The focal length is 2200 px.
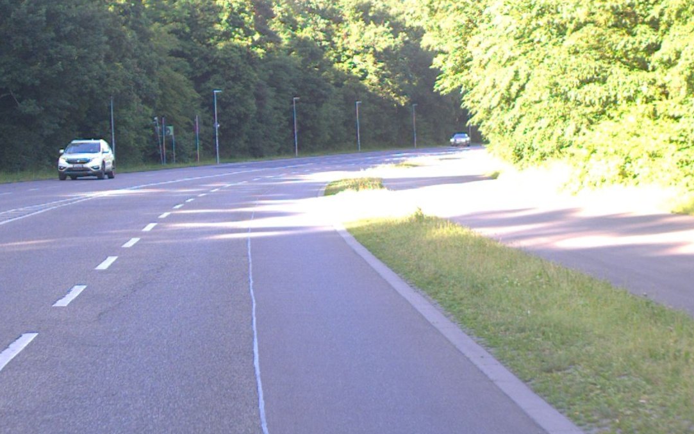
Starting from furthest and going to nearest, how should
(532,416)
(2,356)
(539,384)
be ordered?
(2,356)
(539,384)
(532,416)

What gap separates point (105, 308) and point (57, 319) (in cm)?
97

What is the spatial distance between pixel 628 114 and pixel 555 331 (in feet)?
124

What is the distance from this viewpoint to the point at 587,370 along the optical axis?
577 inches

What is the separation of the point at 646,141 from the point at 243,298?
90.7 feet

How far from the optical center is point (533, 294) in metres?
20.4

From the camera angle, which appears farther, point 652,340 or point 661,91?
point 661,91

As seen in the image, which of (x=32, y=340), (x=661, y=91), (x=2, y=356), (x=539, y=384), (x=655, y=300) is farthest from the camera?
(x=661, y=91)

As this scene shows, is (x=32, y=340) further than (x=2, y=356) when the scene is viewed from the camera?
Yes

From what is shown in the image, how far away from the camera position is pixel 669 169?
140 ft

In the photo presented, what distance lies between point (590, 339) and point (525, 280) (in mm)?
6517

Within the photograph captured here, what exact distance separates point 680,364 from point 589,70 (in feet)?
121

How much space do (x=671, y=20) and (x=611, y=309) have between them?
34.8 meters

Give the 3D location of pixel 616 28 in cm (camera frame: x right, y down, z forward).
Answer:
(618, -430, 5066)

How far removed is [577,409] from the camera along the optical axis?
42.1 feet

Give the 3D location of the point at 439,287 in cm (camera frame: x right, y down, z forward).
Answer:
(96, 73, 2300)

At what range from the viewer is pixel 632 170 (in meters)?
47.9

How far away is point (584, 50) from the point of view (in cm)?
5236

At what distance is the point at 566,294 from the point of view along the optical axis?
2061 centimetres

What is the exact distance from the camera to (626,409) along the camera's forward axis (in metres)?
12.6

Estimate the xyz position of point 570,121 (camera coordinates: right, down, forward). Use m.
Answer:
(6.20, -2.64, 61.34)

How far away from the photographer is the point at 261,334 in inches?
682

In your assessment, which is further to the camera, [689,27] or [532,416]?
[689,27]
